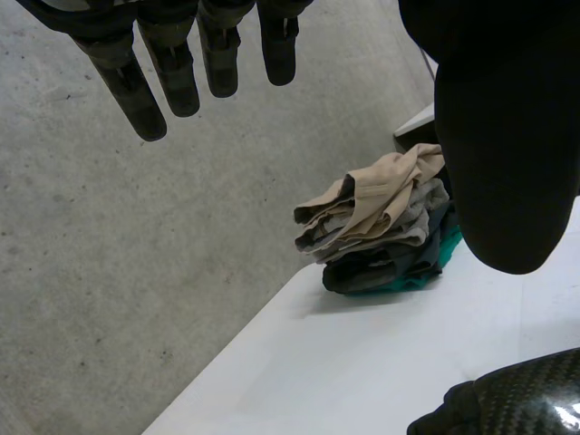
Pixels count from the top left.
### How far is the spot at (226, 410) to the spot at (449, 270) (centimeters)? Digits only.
40.2

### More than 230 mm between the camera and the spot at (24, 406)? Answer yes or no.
yes

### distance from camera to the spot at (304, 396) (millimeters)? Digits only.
455

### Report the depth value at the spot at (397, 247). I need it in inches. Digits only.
20.8

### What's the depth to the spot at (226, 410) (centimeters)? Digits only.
51.4

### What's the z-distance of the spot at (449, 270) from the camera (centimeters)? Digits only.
56.3

